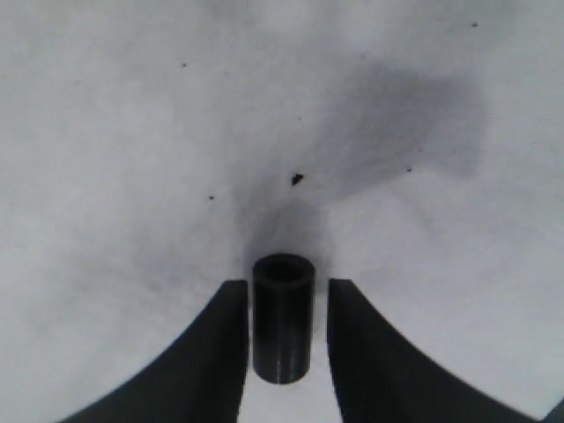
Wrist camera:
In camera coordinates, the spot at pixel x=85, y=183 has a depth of 117 millimetres.
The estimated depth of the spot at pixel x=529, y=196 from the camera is 138 millimetres.
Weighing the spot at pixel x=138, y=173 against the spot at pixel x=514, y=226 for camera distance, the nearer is the spot at pixel x=138, y=173.
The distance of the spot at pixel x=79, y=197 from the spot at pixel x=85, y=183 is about 5 millimetres.
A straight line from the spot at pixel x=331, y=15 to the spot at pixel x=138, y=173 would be 65 millimetres long.
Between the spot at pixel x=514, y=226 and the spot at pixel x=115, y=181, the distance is 123 millimetres.
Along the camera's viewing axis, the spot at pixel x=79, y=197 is 119 millimetres out.
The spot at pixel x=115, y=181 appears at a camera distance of 118 millimetres.
